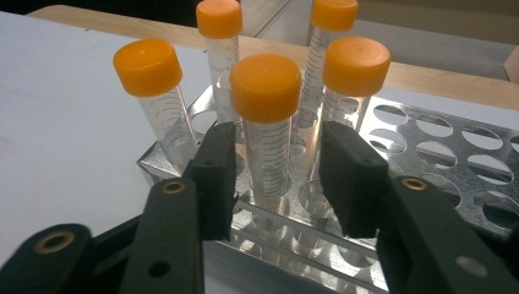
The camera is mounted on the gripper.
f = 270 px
Question: Which side of the orange screw cap at <358, 58> would I tap, right or left as seen in the image, to move it closer to the orange-capped tube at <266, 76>?
A) right B) left
Answer: A

Question: Is the x-value of the orange-capped tube larger than that of the orange screw cap at <358, 58> in the image?
A) yes B) no
Answer: B

